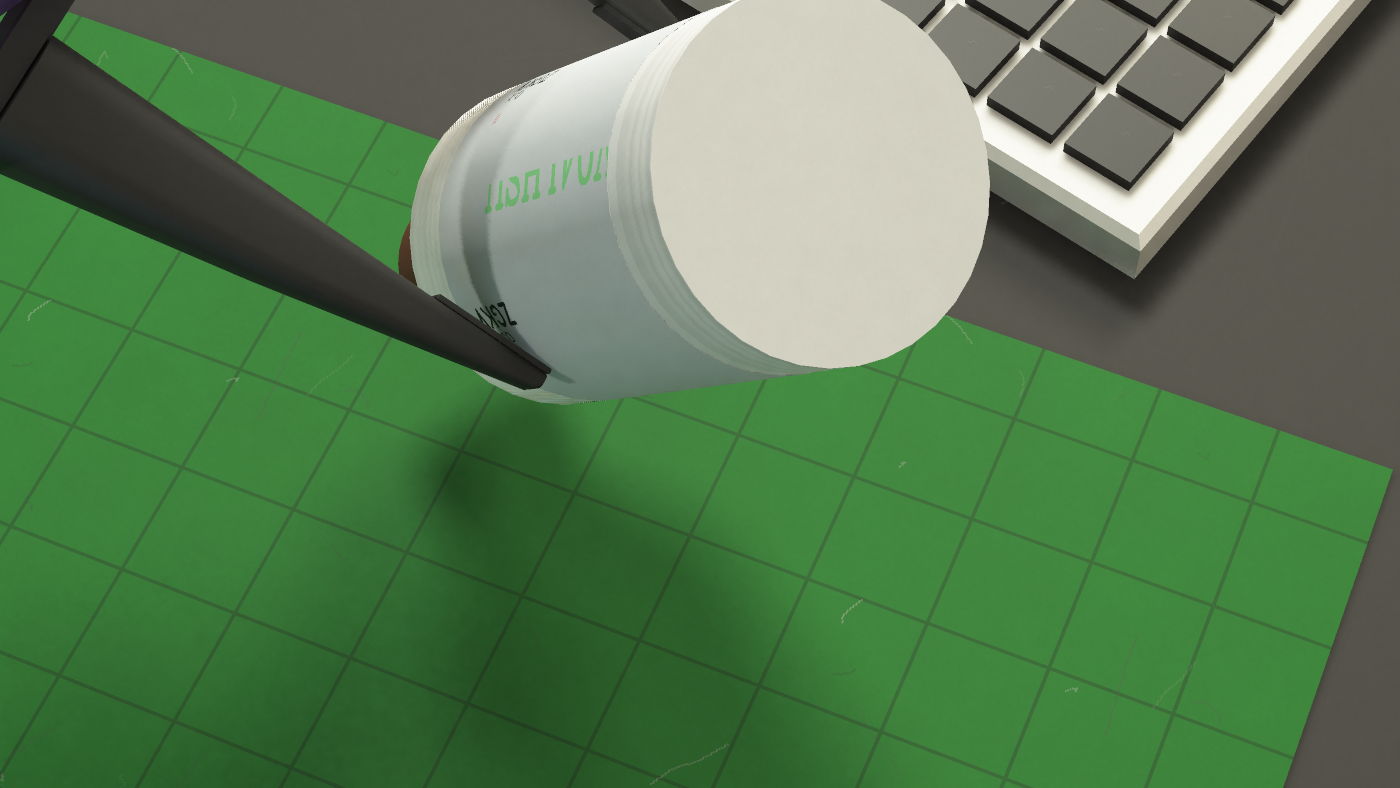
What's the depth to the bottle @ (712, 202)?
17.0 inches.
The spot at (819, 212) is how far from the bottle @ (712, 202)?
0.7 inches.
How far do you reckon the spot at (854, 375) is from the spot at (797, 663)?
2.5 inches.
